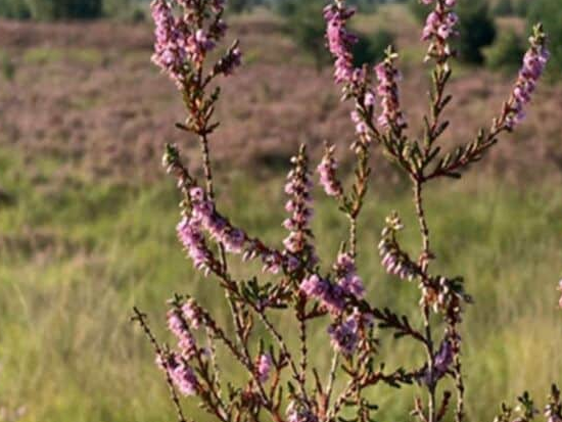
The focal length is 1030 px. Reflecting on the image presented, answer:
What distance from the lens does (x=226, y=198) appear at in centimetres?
1539

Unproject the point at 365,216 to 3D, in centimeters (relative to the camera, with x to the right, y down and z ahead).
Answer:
(110, 7, 1344)

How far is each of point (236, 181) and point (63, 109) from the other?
11.1m

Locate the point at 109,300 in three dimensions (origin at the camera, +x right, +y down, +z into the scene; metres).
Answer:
(-1.27, 0.67, 7.75)

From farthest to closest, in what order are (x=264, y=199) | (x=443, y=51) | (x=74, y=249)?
(x=264, y=199) > (x=74, y=249) > (x=443, y=51)

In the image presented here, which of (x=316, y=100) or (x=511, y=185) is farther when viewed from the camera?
(x=316, y=100)

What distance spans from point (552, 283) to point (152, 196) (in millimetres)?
8047

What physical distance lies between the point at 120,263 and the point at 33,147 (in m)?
10.6

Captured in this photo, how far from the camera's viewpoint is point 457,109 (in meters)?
24.6

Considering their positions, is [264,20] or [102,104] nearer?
[102,104]

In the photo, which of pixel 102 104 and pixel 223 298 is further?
pixel 102 104

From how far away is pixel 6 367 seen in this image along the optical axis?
21.8 feet

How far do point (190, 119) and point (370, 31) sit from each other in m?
42.0

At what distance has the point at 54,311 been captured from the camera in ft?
23.2

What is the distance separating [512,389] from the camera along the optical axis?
5750mm

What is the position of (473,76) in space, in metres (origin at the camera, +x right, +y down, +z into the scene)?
(6.21, -4.35, 33.06)

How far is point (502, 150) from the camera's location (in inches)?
745

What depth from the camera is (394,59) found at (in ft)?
5.74

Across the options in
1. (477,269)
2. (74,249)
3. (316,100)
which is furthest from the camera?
(316,100)

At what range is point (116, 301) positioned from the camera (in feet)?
24.4

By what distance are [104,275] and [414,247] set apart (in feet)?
12.6

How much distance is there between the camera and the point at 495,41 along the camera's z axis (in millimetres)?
38992

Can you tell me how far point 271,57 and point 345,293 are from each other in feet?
126
